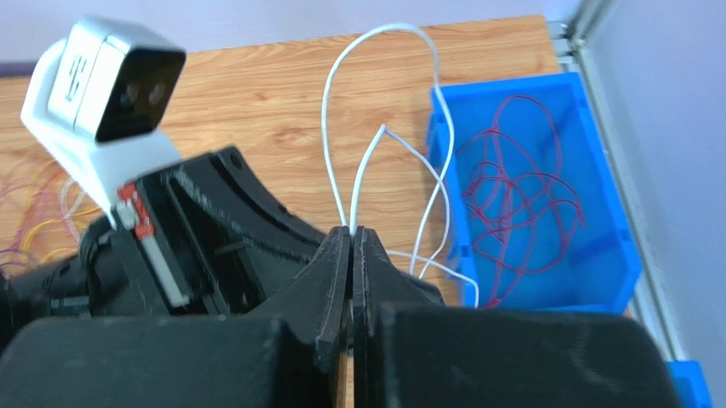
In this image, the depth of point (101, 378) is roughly 3 centimeters.
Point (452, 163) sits 42 centimeters from the camera.
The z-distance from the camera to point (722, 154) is 42 centimeters.
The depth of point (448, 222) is 44 centimeters.
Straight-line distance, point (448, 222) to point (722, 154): 26 centimeters.
